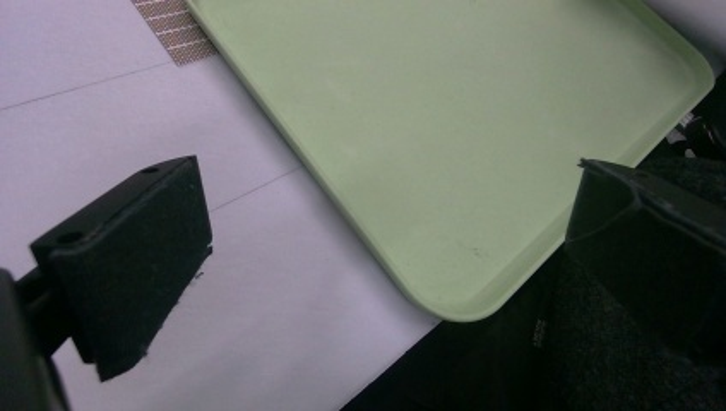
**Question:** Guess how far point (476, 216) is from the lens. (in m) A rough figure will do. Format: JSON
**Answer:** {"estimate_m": 0.21}

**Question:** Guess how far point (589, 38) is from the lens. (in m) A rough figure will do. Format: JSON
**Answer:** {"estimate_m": 0.32}

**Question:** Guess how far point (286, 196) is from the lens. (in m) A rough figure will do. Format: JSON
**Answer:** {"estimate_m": 0.19}

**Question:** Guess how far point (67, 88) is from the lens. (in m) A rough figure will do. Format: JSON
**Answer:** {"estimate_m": 0.18}

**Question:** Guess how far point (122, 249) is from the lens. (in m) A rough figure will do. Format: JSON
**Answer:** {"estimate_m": 0.06}

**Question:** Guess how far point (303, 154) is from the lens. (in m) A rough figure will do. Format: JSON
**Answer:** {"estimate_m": 0.19}

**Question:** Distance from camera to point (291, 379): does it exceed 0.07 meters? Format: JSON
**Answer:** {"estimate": true}

